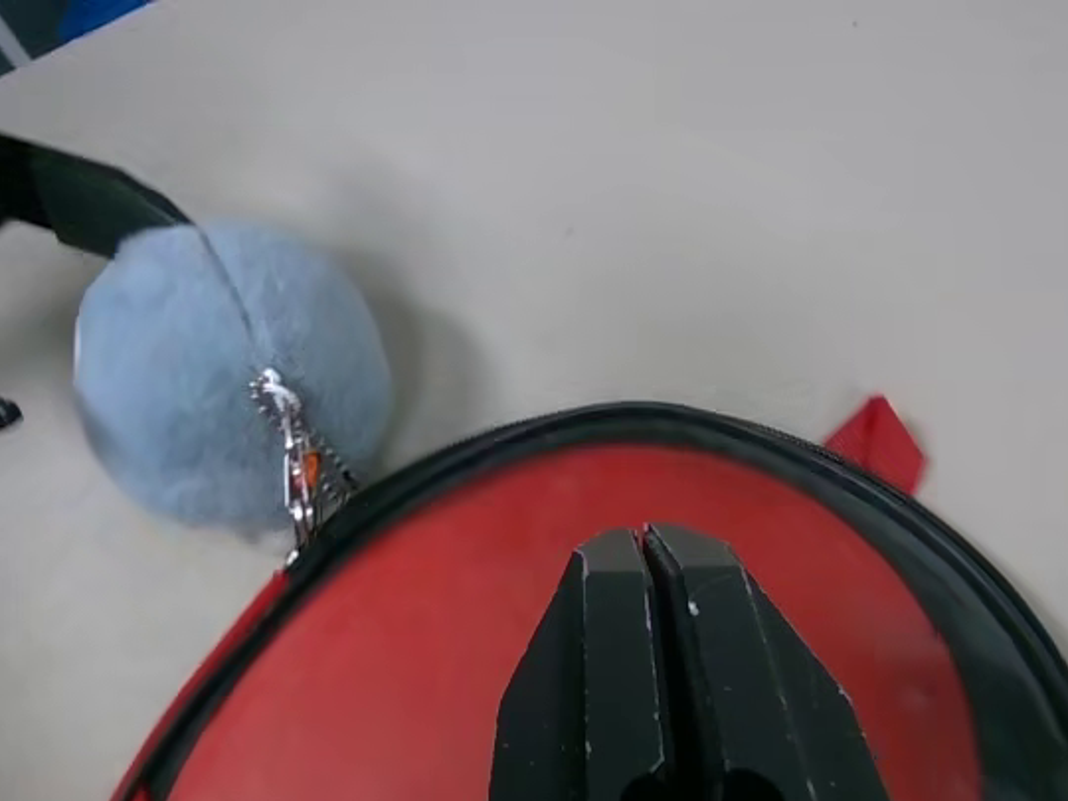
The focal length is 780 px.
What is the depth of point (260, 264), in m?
0.191
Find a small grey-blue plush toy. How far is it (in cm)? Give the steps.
Position in the image: (198, 307)
Opposite edges: (76, 377), (390, 377)
Apparent size = 390 - 76 = 314 px
Actual size ≈ 7.6 cm
Distance = focal length · actual size / apparent size = 780 · 7.6 / 314 = 18.9 cm
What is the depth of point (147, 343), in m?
0.182
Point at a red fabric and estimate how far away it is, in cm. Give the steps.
Position in the image: (871, 440)
Opposite edges: (848, 418), (925, 463)
Apparent size = √((925 - 848)² + (463 - 418)²) = 89 px
Actual size ≈ 2.1 cm
Distance = focal length · actual size / apparent size = 780 · 2.1 / 89 = 18.4 cm
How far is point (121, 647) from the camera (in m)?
0.208
